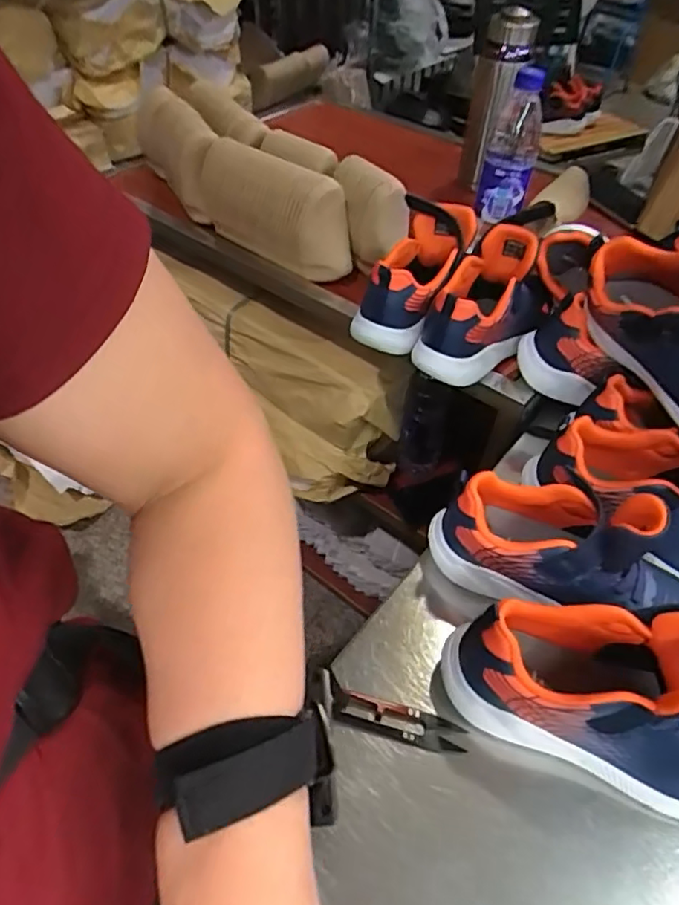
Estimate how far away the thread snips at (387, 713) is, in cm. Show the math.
Opposite edges: (308, 684), (465, 753)
True size ≈ 12.4 cm
Apparent size = √((465 − 308)² + (753 − 684)²) = 171 px
Focal length ≈ 590 px
Depth = focal length × true size / apparent size = 590 × 12.4 / 171 = 42.8 cm
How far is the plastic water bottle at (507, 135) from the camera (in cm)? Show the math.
Opposite edges: (537, 67), (489, 224)
True size ≈ 19.9 cm
Apparent size = √((537 − 489)² + (224 − 67)²) = 164 px
Depth = focal length × true size / apparent size = 590 × 19.9 / 164 = 71.6 cm
